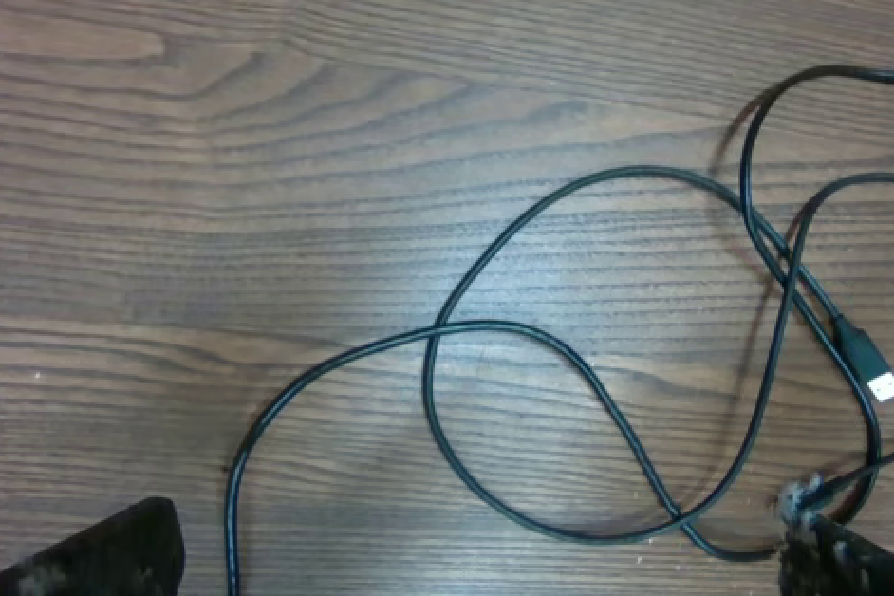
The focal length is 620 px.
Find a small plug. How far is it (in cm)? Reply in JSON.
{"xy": [855, 344], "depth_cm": 30.4}
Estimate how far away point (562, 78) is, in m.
0.290
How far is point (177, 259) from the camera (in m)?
0.257
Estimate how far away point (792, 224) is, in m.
0.310
